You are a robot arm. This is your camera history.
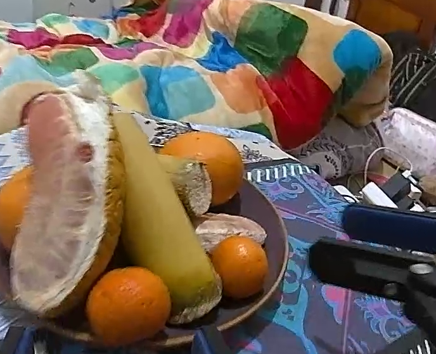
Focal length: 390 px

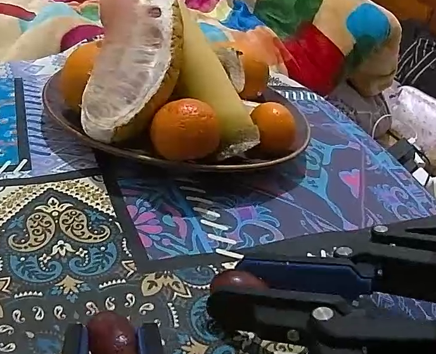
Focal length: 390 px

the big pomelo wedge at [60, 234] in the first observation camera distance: 0.157m
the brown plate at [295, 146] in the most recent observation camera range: 0.257m
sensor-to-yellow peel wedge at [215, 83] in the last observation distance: 0.225m
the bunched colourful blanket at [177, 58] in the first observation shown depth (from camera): 0.708m
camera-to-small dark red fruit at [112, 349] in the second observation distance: 0.103m
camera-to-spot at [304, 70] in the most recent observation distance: 0.705m
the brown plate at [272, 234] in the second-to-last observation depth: 0.254m
